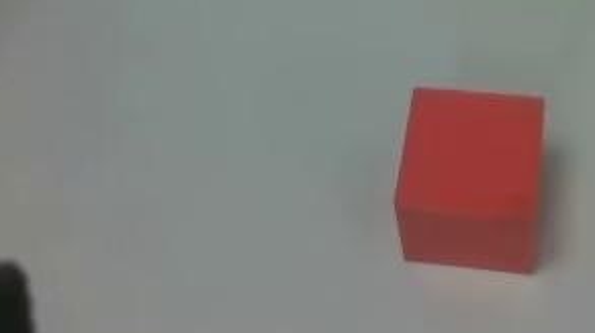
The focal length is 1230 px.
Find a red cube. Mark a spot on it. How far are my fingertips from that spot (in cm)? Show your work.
Where the fingertips would meet: pixel (467, 315), depth: about 12.0 cm
Red cube: pixel (471, 164), depth: about 35.9 cm
Forward = object depth - fingertip depth = 35.9 - 12.0 = 23.9 cm
Right of the fingertips: about 1.1 cm
Down from the fingertips: about 1.7 cm
Distance = sqrt(forward^2 + right^2 + down^2) = sqrt(23.9^2 + 1.1^2 + 1.7^2) = 24.0 cm
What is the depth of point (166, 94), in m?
0.422
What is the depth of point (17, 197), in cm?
40.0
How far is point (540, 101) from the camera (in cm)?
37.0
